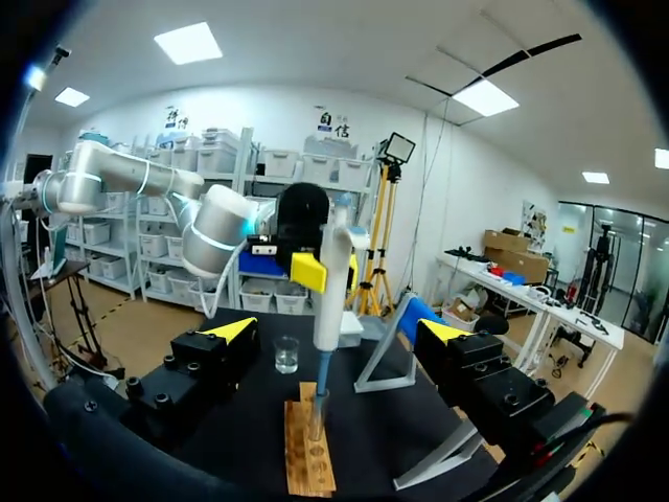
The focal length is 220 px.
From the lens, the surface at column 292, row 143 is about 7.3 ft away.
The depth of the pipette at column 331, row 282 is 0.6 ft.
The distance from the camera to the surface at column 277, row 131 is 7.1 ft.
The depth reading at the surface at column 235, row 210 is 1.1 ft.
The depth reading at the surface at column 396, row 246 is 8.6 ft.
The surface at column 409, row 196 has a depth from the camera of 8.4 ft.
